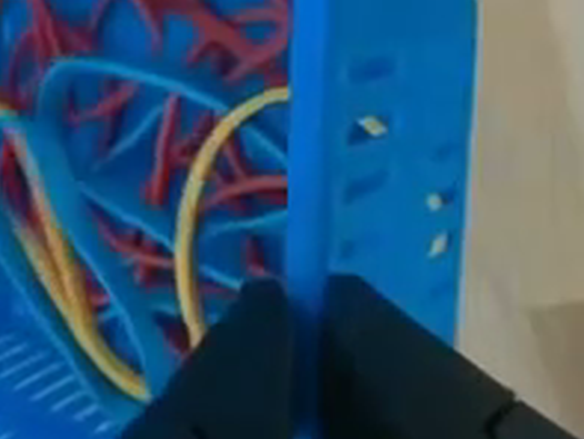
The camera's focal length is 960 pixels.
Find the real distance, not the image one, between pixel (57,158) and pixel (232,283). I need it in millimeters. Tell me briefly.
It's about 46 millimetres.
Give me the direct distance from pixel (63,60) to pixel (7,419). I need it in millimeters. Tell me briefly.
That's roughly 80 millimetres.
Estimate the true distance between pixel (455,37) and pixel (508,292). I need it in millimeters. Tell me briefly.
That's roughly 210 millimetres.
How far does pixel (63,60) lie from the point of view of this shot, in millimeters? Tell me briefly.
Maybe 186 millimetres.
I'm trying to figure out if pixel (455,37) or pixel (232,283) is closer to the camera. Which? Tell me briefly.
Pixel (455,37).
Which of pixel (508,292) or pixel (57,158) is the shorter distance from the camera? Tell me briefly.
The closer one is pixel (57,158).
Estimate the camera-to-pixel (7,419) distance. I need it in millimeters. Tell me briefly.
It's 208 millimetres away.
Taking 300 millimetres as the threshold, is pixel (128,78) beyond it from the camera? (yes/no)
no
